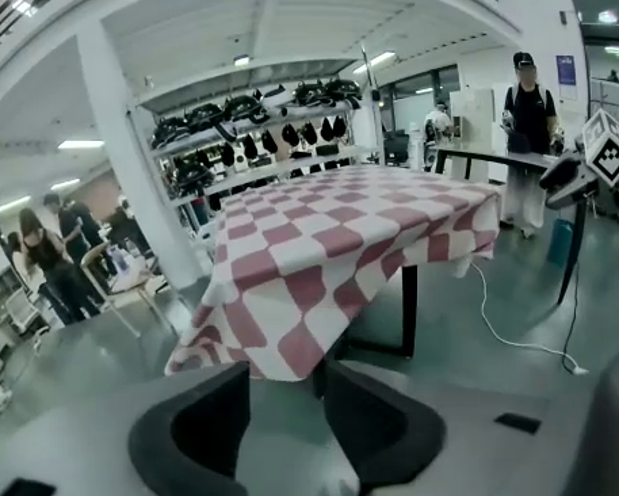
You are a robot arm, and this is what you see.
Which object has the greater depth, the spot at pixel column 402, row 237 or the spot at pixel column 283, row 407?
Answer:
the spot at pixel column 283, row 407
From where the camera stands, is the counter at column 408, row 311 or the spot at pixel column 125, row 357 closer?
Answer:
the counter at column 408, row 311
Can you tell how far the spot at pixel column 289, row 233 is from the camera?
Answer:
approximately 36.2 cm
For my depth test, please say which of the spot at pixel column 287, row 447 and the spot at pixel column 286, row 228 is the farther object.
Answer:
the spot at pixel column 287, row 447
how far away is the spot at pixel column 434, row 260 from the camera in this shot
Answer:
approximately 47.3 cm
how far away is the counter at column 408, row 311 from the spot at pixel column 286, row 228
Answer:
approximately 58.6 cm
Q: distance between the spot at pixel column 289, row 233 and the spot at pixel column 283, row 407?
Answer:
approximately 77.2 cm
